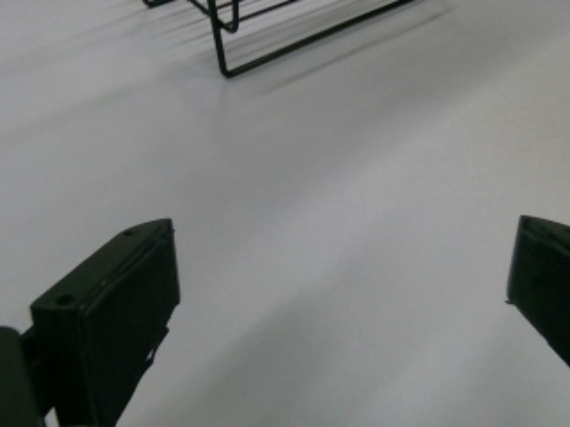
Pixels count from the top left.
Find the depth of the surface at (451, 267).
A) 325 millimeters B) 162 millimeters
B) 162 millimeters
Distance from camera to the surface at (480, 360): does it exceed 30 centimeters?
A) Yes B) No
B) No
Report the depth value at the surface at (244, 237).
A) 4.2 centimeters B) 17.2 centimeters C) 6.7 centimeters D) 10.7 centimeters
B) 17.2 centimeters
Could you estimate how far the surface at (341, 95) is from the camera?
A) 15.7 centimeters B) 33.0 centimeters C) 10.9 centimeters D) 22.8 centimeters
D) 22.8 centimeters
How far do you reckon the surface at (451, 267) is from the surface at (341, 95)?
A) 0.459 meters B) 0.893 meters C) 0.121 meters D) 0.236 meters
C) 0.121 meters
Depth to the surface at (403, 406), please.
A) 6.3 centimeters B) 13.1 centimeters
B) 13.1 centimeters
